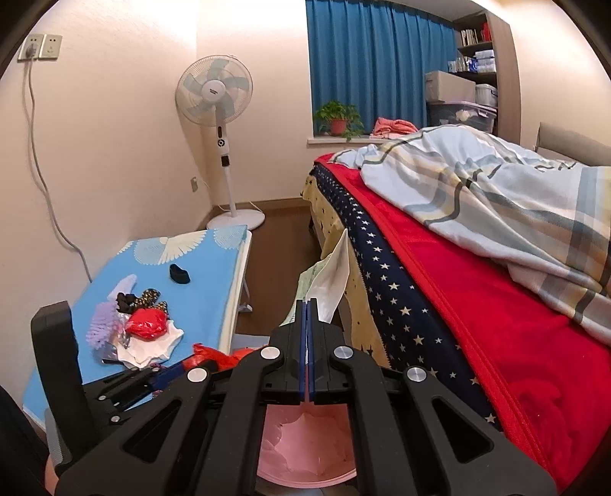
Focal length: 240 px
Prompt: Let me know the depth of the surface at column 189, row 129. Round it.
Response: Looks like 118 centimeters.

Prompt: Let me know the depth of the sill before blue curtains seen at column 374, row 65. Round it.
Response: Looks like 168 centimeters.

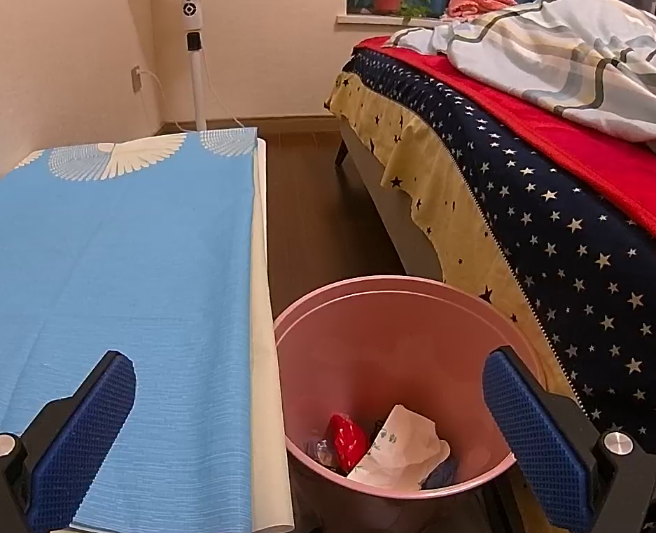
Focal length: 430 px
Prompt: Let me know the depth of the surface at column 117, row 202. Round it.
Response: Looks like 52 centimeters.

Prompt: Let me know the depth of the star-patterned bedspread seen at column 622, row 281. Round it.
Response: Looks like 24 centimeters.

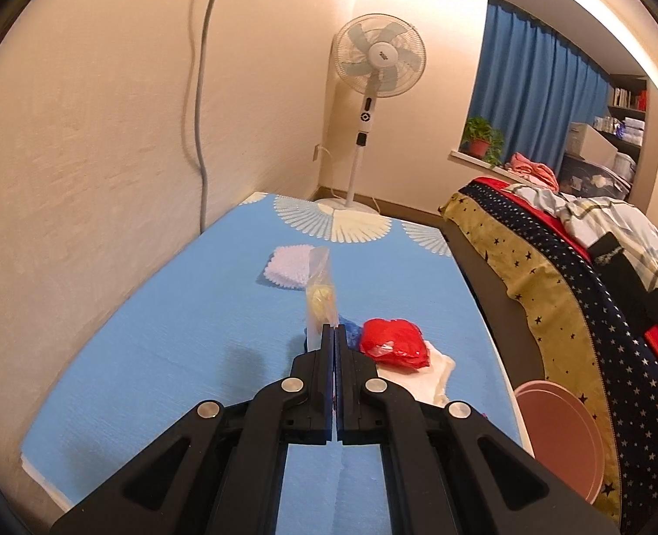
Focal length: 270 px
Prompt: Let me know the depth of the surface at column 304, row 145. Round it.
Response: Looks like 100 centimeters.

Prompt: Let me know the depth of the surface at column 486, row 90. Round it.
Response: Looks like 154 centimeters.

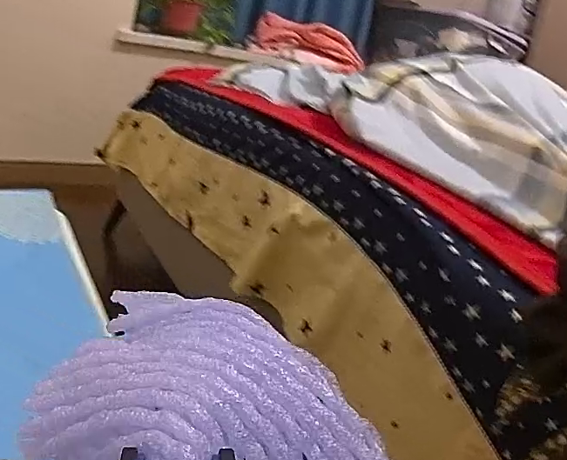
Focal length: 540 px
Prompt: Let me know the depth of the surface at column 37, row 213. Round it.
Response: Looks like 51 centimeters.

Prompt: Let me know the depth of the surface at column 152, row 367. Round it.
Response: Looks like 14 centimeters.

